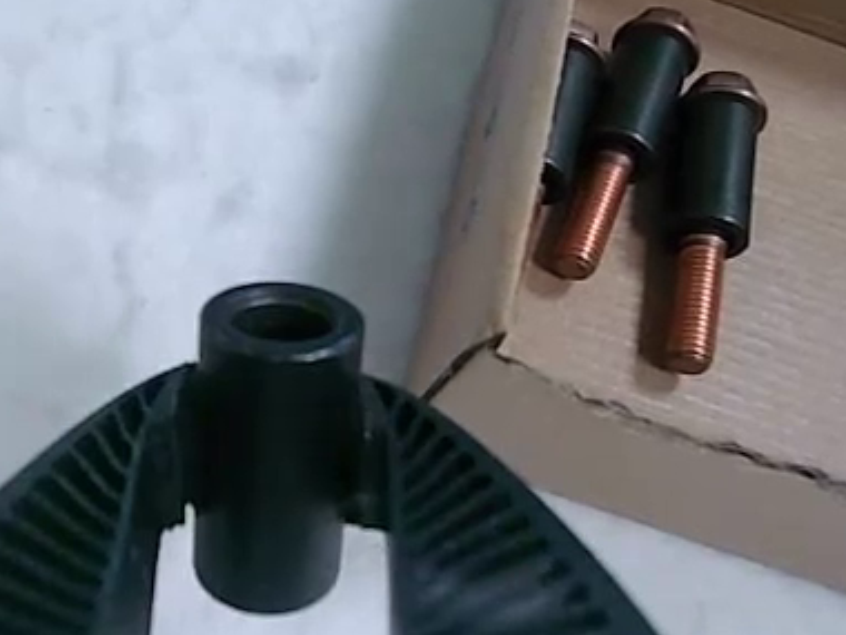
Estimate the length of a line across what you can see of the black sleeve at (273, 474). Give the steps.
Actual span ≈ 4.3 cm
Edge pixels: (273, 284), (273, 613)
Apparent span = 613 - 284 = 329 px
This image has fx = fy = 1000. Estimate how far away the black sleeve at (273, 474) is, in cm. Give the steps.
Depth = focal length * actual span / apparent span = 1000 * 4.3 / 329 = 13.1 cm
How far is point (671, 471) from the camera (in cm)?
16.7
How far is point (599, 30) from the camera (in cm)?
25.1
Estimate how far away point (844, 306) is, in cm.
22.6
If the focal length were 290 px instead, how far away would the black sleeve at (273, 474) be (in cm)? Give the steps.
Depth = focal length * actual span / apparent span = 290 * 4.3 / 329 = 3.8 cm
